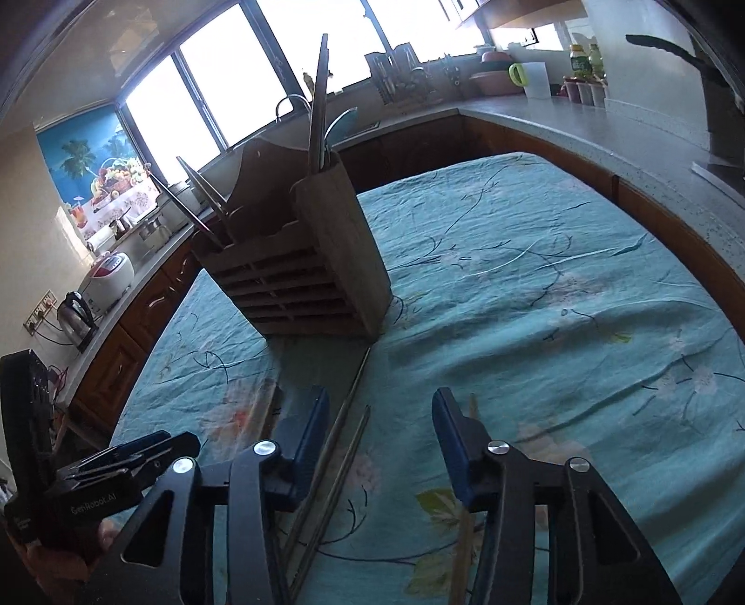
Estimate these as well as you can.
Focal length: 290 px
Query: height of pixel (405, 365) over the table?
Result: Around 0.0 in
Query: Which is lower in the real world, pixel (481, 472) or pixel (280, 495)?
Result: Pixel (481, 472)
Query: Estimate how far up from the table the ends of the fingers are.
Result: Around 2.1 in
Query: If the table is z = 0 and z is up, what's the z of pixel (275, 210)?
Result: Around 4.5 in
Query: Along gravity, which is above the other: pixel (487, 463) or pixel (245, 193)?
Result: Pixel (245, 193)
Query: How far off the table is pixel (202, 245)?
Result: Around 4.8 in
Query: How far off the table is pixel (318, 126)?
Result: Around 6.4 in
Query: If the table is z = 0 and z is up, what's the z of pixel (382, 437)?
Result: Around 0.0 in
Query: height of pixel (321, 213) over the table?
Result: Around 4.3 in
